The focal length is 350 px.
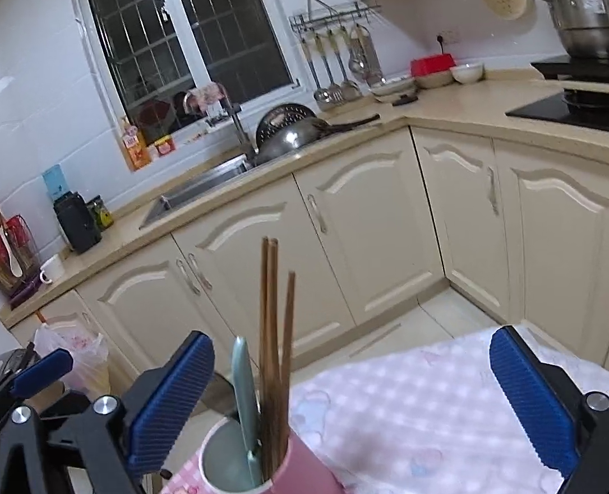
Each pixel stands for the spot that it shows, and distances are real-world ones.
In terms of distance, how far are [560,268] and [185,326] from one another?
3.807 ft

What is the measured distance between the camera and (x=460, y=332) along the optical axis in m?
1.187

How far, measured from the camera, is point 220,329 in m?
1.190

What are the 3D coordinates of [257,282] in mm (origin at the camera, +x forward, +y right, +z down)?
(1159, -159, 117)

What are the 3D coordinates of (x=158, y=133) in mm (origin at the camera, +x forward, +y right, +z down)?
(1489, -711, -528)

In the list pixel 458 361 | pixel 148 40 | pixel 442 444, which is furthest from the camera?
pixel 148 40

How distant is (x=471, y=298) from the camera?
4.157 ft

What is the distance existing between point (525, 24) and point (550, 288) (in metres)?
0.977

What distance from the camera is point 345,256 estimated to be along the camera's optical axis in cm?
121.1

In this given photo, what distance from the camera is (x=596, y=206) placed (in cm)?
49.1

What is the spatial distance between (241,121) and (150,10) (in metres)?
0.758

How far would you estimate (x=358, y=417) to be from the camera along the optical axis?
1.057 ft

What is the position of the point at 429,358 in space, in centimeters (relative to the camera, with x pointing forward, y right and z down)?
(34.6, 13.3, 12.3)

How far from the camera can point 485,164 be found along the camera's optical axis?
800 millimetres

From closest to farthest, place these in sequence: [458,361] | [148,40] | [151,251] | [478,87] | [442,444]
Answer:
[442,444], [458,361], [151,251], [478,87], [148,40]

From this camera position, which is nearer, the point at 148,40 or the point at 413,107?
the point at 413,107

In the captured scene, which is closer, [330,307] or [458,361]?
[458,361]

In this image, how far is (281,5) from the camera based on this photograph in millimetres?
1320

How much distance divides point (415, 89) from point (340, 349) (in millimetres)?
1202

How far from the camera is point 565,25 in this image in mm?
501

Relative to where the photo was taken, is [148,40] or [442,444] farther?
[148,40]

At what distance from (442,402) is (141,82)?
169.0 cm

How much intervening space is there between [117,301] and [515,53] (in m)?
1.745
